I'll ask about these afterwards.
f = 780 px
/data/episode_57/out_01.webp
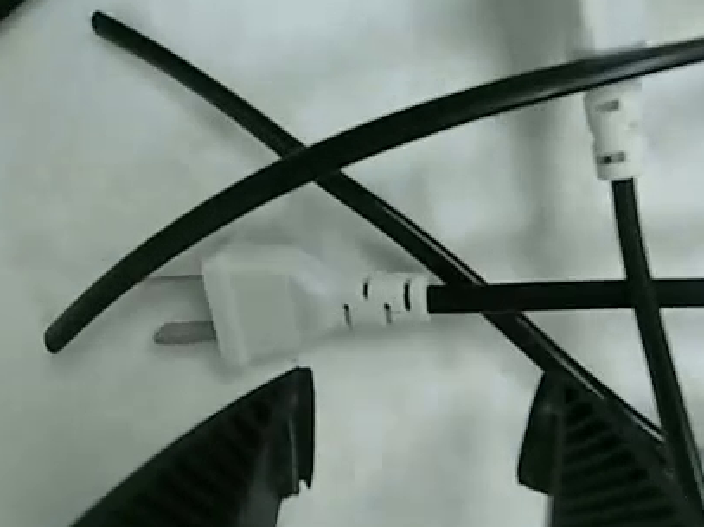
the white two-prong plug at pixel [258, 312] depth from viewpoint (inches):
5.8
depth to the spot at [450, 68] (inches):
5.5
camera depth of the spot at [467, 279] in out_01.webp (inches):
5.5
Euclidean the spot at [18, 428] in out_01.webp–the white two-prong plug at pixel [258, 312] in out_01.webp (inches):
2.7
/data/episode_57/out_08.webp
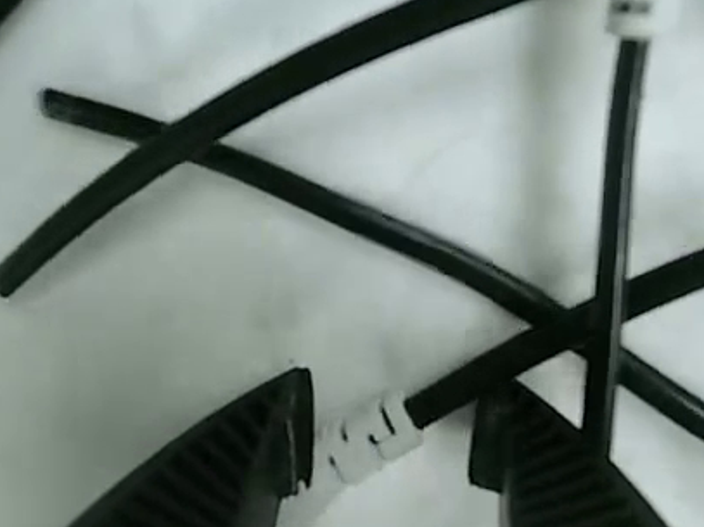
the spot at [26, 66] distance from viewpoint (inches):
6.3
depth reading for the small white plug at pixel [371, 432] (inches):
6.1
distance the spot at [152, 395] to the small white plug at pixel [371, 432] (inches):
1.9
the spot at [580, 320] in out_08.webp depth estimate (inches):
5.4
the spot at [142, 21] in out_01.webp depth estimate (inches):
6.0
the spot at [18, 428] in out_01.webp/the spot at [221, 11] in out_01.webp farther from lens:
spot at [18, 428] in out_01.webp
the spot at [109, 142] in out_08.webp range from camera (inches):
6.3
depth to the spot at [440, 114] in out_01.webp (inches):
4.5
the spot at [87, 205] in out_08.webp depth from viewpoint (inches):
5.8
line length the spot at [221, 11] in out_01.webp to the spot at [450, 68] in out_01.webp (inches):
1.7
